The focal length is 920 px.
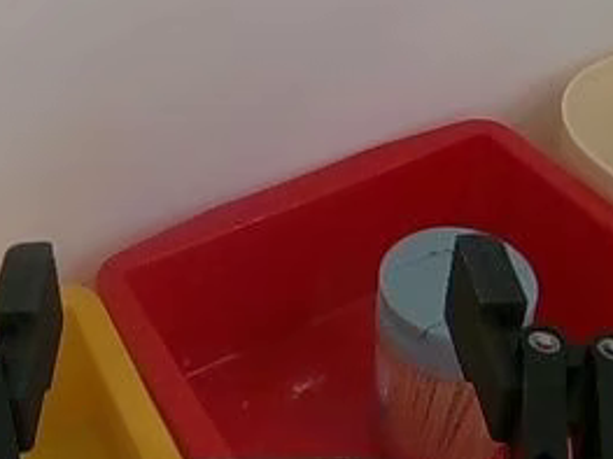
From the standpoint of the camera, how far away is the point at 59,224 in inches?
12.89

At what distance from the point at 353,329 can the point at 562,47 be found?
0.513 feet

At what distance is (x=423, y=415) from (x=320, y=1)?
150 millimetres

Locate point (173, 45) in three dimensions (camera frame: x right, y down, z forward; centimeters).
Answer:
(-4.6, -6.3, 30.9)

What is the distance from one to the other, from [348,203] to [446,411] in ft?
0.318

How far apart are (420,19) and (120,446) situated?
196mm

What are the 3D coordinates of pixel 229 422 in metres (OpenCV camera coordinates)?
(-0.031, 0.076, 0.364)

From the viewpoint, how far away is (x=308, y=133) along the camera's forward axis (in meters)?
0.365

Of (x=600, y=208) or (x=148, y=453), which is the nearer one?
(x=148, y=453)

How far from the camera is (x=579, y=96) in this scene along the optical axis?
414 mm

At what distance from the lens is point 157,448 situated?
26.7 centimetres

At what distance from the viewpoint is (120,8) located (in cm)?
29.0

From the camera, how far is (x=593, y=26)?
417mm

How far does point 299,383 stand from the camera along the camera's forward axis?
37.8cm

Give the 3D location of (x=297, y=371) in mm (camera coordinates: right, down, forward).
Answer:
(-5, 58, 383)

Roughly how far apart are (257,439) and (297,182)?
0.102 meters

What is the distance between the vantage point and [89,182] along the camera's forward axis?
1.061 ft

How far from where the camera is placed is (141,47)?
0.302 meters

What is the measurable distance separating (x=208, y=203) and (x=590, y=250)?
145 millimetres
